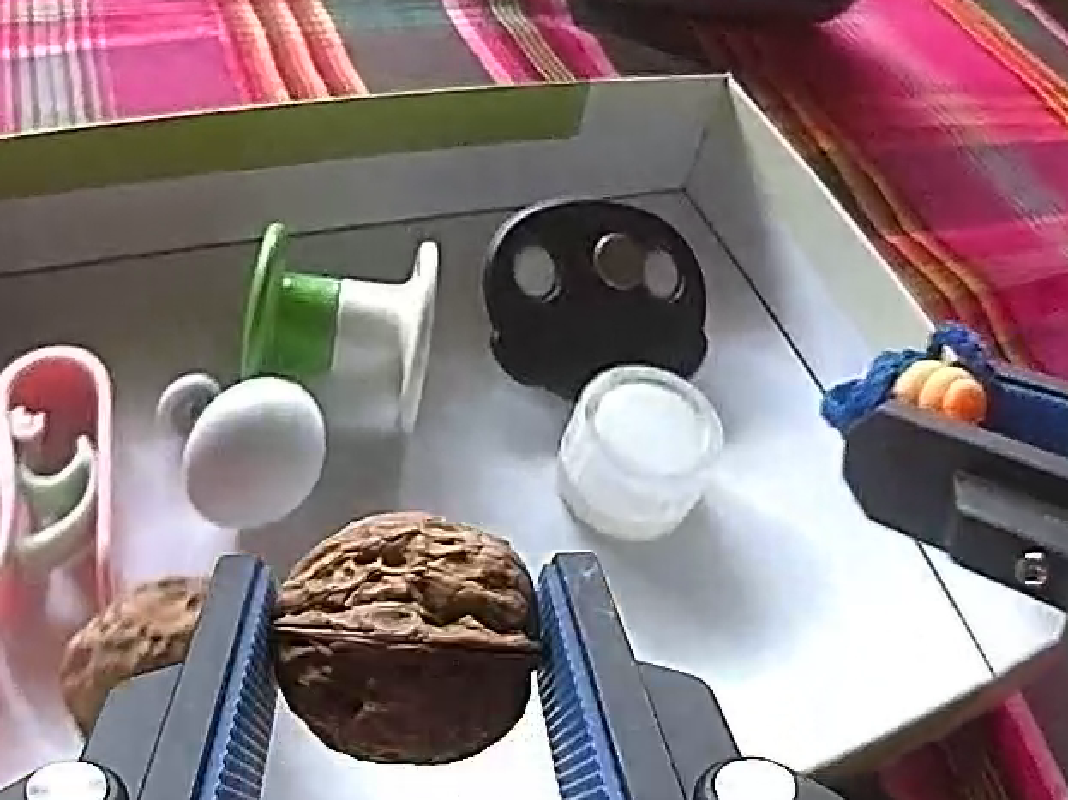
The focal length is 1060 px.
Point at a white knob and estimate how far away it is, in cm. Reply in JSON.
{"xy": [252, 451], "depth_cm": 16.3}
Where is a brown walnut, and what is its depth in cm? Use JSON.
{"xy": [407, 636], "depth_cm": 10.4}
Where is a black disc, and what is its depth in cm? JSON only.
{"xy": [595, 293], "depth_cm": 20.1}
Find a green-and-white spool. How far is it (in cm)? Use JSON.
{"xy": [347, 328], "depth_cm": 17.8}
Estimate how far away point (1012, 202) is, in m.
0.283
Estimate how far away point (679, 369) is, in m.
0.200
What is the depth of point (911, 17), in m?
0.362
